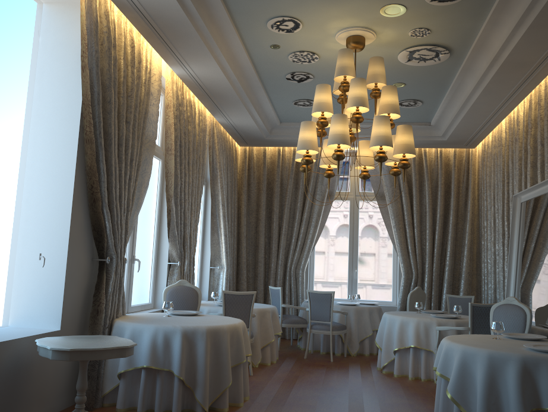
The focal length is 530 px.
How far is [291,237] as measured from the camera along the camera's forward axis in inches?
439

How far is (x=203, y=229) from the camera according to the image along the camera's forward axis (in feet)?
33.8

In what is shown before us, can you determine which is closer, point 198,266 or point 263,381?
point 263,381

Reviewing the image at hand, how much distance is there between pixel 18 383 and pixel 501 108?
294 inches

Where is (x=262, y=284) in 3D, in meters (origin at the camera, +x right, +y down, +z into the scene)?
(-0.25, 1.64, 11.05)

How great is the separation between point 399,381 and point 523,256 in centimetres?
237

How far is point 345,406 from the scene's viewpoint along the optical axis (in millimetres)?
5655

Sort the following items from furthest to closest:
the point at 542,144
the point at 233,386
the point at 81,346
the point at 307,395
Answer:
the point at 542,144 → the point at 307,395 → the point at 233,386 → the point at 81,346

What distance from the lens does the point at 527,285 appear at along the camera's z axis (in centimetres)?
684

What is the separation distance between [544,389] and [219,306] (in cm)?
473

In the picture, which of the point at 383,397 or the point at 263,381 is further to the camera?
the point at 263,381

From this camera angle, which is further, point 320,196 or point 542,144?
point 320,196

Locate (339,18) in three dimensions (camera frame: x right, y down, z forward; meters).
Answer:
(0.75, -2.17, 6.05)

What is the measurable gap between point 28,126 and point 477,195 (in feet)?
28.8

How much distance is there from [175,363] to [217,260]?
5161mm

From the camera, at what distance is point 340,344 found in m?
9.14

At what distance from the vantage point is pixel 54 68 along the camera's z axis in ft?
17.5

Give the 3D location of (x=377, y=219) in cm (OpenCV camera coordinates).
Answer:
(350, 44, 1776)

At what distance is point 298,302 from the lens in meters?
10.9

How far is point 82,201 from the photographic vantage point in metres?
5.31

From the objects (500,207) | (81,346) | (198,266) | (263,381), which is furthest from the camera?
(198,266)

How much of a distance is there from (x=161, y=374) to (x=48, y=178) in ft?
7.24

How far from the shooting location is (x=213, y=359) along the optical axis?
5.30 meters
